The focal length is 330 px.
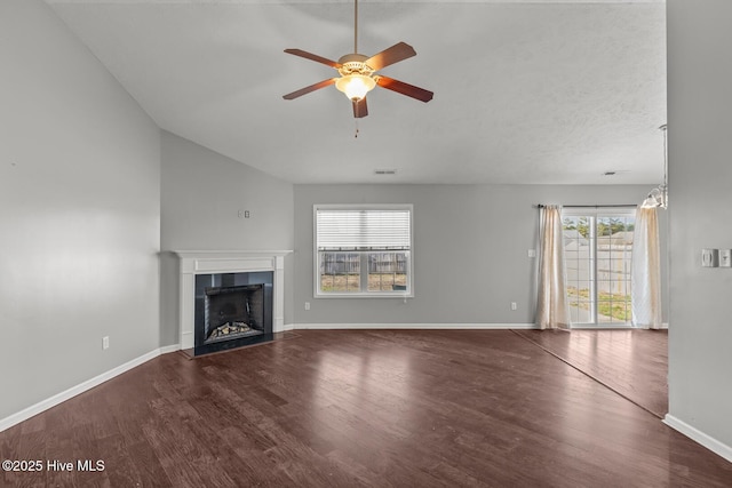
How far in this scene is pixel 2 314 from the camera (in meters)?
2.46

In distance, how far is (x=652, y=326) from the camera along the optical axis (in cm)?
570

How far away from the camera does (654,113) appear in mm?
3656

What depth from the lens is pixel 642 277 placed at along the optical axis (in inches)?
226

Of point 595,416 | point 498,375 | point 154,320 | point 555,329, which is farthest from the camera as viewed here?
point 555,329

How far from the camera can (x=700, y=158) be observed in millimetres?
2262

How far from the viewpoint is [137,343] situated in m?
3.87

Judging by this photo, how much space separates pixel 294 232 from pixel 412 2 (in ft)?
13.2

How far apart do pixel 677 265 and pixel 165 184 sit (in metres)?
5.39

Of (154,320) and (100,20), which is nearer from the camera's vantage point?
(100,20)

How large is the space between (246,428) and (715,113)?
3886 mm

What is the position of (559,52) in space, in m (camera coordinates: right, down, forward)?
(1.65, -1.63, 2.80)

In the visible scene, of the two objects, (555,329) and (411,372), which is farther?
(555,329)

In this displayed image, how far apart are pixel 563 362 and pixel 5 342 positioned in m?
5.32

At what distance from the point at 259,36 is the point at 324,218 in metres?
3.40

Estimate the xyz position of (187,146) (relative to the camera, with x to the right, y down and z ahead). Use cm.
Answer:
(-245, -133, 452)

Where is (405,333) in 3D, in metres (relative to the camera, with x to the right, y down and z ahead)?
(0.65, 1.47, 5.45)

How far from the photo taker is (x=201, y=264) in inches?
179

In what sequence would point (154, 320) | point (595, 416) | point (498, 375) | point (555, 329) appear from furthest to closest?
point (555, 329) > point (154, 320) > point (498, 375) > point (595, 416)

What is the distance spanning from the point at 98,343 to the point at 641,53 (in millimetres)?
5690

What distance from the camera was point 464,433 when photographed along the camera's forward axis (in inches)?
93.8

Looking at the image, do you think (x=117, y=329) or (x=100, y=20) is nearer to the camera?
(x=100, y=20)

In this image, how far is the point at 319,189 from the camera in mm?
5836
